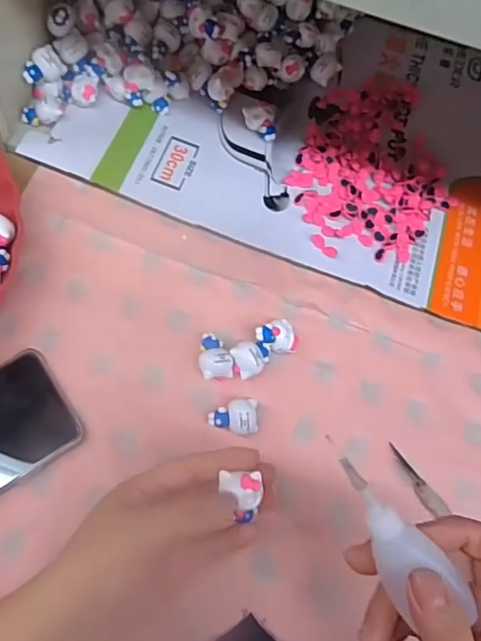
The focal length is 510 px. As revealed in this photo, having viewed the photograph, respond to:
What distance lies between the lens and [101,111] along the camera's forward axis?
0.433 metres

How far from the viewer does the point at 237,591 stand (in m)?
0.339

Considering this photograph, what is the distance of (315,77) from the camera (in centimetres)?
48.6

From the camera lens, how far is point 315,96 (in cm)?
48.7

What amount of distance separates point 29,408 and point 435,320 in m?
0.327

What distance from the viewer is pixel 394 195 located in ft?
1.488

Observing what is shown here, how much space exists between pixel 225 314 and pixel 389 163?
20.7 cm

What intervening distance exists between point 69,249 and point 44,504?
0.193 m

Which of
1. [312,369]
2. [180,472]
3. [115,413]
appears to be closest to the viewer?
[180,472]

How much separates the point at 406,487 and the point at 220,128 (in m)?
0.327

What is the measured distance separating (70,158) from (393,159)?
0.933 ft

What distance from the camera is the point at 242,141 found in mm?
454

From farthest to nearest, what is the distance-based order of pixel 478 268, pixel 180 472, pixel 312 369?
pixel 478 268, pixel 312 369, pixel 180 472

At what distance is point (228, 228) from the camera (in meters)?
0.422

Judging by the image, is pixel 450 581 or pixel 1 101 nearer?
pixel 450 581

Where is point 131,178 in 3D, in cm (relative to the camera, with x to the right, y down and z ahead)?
(-9.1, -11.9, 41.3)

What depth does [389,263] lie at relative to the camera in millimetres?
435

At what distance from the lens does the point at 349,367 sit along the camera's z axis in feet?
1.365

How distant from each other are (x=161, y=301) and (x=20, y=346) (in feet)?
0.364

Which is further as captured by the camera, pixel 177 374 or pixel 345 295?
pixel 345 295

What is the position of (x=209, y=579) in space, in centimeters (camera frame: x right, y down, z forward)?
(-2.1, 16.0, 32.9)

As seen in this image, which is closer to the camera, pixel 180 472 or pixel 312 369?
pixel 180 472

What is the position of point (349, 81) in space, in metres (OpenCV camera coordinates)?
(0.103, -0.233, 0.501)
